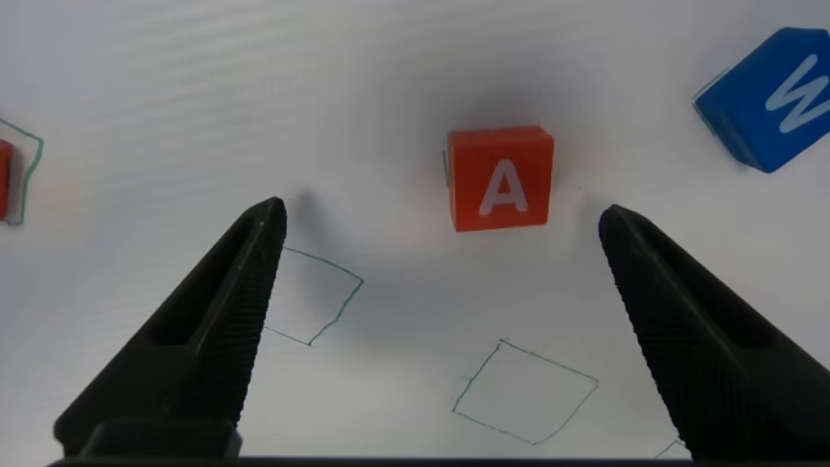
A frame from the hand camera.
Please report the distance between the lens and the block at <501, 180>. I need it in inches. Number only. 4.8
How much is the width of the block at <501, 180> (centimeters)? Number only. 2.9
